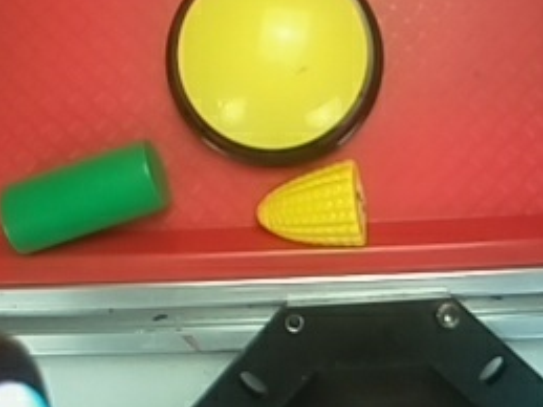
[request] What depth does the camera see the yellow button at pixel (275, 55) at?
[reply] 26.0 centimetres.
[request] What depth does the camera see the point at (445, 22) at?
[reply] 28.9 centimetres.
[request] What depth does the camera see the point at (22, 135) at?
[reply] 29.8 centimetres.
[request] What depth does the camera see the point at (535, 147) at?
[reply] 29.1 centimetres.
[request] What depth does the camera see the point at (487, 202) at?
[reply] 29.4 centimetres.
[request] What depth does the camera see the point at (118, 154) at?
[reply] 27.7 centimetres.
